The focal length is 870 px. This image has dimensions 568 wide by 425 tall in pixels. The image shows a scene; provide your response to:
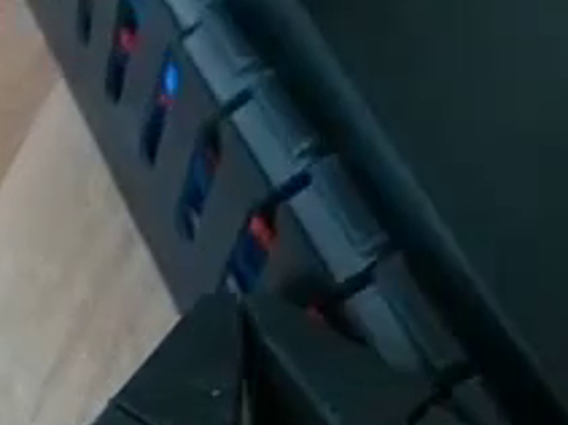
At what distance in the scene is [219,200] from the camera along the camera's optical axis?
0.12 m

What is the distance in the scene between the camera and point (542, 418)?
8.7cm

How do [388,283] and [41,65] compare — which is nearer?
[388,283]

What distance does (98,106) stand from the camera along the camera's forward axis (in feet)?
0.48

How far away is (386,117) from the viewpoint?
0.10 metres

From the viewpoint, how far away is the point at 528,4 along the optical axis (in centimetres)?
11.8

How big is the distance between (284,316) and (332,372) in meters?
0.01

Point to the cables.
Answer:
[195,192]

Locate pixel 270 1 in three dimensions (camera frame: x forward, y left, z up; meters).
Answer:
(0.112, 0.002, 0.027)

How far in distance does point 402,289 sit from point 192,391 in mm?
29

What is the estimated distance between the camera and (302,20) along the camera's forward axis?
0.355 ft

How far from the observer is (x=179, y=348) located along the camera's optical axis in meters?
0.09

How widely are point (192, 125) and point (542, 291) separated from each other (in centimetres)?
5.0

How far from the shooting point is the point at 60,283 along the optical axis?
13.2 cm

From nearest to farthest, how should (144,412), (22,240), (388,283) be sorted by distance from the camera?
1. (144,412)
2. (388,283)
3. (22,240)

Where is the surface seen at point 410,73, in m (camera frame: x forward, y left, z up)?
(0.106, -0.014, 0.016)

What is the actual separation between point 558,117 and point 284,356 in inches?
1.79
